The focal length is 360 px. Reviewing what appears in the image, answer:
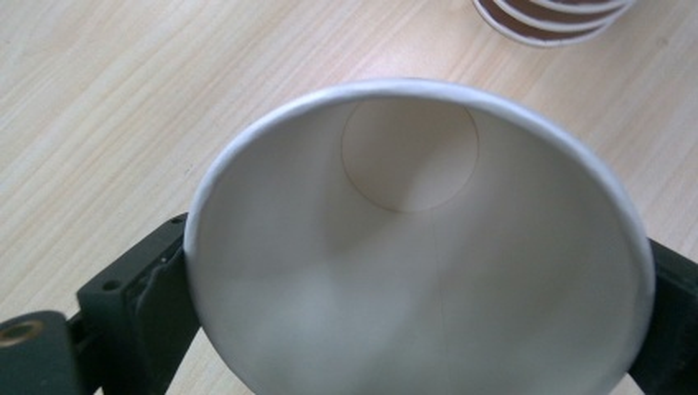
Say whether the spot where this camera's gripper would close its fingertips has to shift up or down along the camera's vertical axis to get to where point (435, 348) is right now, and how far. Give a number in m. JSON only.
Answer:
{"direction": "down", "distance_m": 0.035}

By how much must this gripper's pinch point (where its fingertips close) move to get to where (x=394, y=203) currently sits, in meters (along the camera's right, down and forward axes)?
(0.009, -0.004, 0.041)

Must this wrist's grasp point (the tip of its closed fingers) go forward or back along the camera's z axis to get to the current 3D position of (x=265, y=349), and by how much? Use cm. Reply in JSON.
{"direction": "back", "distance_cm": 2.5}

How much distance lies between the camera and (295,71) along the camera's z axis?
19.4 cm

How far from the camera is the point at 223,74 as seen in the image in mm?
195

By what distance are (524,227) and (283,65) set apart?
0.503ft

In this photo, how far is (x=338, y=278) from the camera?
0.113m

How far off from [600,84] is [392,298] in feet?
0.550

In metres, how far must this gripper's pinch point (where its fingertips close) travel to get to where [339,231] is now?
0.021

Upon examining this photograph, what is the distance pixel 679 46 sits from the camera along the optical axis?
0.189 m

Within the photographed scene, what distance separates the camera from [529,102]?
18.7 cm

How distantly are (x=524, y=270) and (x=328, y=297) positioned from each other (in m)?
0.054

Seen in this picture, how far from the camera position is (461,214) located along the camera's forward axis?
128 mm

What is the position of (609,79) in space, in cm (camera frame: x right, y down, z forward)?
(13.9, -6.2, 18.7)

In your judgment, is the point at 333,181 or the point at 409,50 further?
the point at 409,50

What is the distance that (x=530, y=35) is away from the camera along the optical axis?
0.186 meters

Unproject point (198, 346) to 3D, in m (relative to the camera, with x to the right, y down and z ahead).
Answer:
(-0.073, 0.073, 0.173)

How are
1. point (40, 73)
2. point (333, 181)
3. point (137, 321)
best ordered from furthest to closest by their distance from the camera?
point (40, 73)
point (333, 181)
point (137, 321)

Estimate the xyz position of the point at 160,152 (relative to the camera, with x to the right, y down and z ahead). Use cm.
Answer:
(-9.9, -2.4, 18.9)

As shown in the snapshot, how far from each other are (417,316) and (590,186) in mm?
64

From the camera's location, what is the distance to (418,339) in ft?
0.329

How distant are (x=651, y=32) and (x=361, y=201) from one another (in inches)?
7.36

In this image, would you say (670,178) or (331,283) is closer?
(331,283)

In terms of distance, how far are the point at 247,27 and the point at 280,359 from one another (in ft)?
0.591

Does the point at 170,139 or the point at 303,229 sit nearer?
the point at 303,229

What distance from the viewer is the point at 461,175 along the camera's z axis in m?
0.135

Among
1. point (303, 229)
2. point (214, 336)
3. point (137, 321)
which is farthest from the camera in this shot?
point (303, 229)
